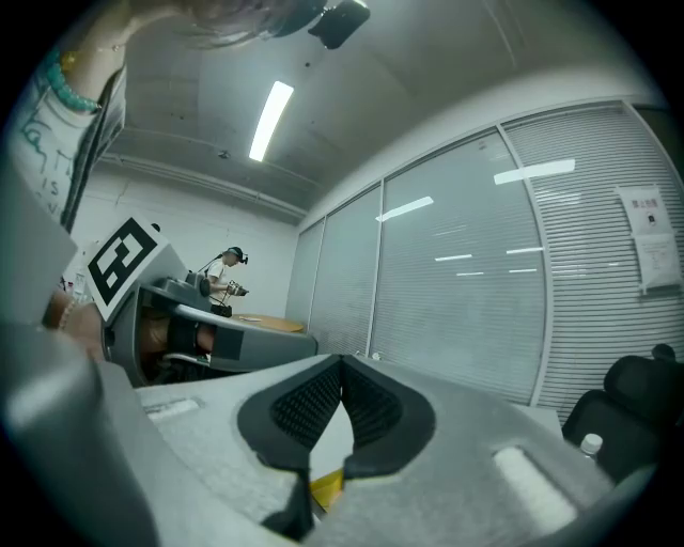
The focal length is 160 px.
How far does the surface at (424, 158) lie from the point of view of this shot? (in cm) Approximately 114.4 centimetres
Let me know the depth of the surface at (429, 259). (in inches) Approximately 40.0 inches
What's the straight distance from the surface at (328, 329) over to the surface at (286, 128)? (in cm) Approximately 325.1 centimetres
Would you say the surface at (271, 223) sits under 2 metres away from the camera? No
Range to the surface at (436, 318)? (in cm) Approximately 89.5 centimetres
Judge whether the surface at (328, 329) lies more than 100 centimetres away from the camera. Yes
